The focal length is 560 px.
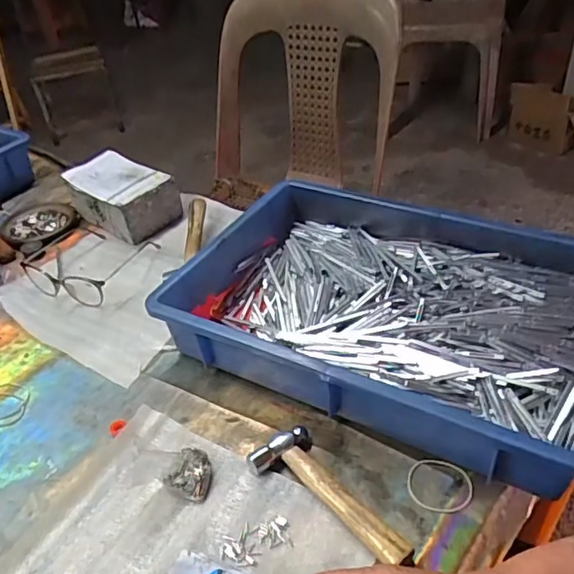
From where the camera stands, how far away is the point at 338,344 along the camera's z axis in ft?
1.82

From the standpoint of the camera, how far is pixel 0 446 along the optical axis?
52.1 centimetres

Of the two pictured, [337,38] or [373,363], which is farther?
[337,38]

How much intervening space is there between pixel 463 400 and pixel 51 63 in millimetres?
2103

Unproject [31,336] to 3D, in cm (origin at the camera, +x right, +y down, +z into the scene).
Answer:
(-30.0, 6.1, 64.0)

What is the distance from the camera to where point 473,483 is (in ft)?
1.50

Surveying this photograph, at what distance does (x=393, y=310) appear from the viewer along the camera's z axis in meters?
0.58

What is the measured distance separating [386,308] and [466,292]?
81 millimetres

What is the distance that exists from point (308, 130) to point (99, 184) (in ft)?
1.53

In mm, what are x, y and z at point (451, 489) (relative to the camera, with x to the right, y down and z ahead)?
(138, 171, 451)

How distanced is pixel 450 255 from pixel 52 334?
18.08 inches

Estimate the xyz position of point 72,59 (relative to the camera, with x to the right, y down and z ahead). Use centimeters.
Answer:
(-78.4, -81.1, 212.7)

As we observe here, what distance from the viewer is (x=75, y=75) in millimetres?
2131

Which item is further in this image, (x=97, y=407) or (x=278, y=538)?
(x=97, y=407)

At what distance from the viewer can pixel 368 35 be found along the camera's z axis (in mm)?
977

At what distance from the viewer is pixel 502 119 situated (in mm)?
1874

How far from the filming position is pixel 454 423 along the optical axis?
1.380 feet

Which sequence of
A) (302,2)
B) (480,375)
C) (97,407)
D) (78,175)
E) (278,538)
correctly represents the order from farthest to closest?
(302,2) > (78,175) > (97,407) > (480,375) > (278,538)

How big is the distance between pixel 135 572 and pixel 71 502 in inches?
3.73

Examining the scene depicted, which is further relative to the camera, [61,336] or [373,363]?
[61,336]

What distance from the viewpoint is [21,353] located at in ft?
2.05

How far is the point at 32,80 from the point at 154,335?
1863 millimetres

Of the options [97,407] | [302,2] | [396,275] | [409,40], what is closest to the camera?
[97,407]
